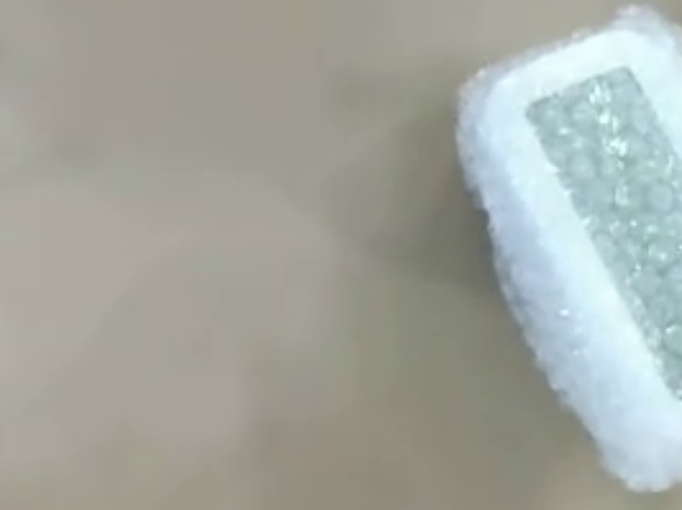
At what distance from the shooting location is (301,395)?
354mm

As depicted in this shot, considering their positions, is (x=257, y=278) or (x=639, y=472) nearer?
(x=639, y=472)

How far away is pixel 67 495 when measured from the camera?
36.1 cm

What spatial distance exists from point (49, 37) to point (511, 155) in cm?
20.0

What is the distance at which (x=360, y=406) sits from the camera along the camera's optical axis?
13.86 inches

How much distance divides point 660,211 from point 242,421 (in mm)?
175

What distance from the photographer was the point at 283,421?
0.354m

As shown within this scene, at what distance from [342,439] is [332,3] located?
6.63 inches

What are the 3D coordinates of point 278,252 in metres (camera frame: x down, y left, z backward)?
(-0.001, 0.024, -0.357)

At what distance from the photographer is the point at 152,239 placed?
36.1 cm

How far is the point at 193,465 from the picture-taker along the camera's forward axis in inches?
14.04

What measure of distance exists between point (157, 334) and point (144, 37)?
11.7cm

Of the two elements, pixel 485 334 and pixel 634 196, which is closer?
pixel 634 196

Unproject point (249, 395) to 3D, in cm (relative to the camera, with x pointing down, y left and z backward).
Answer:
(5.3, 3.6, -35.6)

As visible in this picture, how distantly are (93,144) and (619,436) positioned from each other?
0.749ft

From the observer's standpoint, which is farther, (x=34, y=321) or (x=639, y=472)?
(x=34, y=321)

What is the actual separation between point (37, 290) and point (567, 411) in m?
0.215

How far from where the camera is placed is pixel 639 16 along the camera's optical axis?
29.7 cm

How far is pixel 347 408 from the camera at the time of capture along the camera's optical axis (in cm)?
35.2

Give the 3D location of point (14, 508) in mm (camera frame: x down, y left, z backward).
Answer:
(101, 139, -363)

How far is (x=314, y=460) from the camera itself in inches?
13.89
